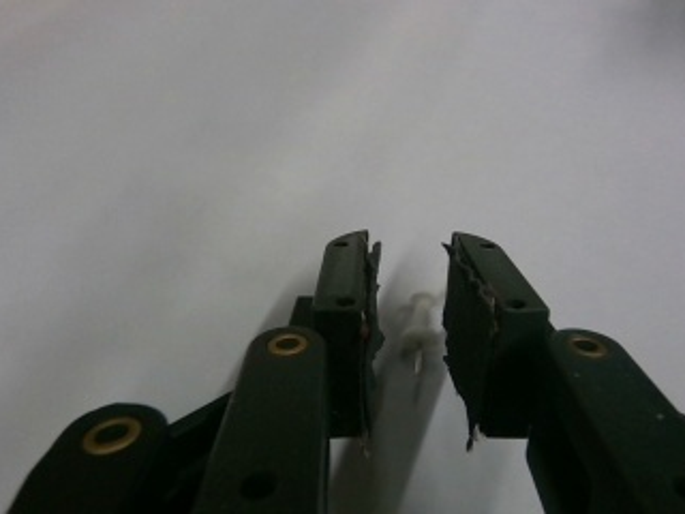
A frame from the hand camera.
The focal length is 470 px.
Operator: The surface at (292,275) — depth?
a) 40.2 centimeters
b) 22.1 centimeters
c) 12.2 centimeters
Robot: c
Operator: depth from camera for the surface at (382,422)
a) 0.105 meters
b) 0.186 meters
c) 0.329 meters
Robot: a
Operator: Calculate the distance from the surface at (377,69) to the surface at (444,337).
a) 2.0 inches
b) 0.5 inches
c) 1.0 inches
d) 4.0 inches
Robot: d
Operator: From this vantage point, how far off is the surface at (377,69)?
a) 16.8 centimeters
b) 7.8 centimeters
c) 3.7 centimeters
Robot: a
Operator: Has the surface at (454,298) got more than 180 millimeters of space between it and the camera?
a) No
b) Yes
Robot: a
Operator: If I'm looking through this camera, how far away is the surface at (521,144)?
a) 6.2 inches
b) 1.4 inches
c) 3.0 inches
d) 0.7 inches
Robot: a
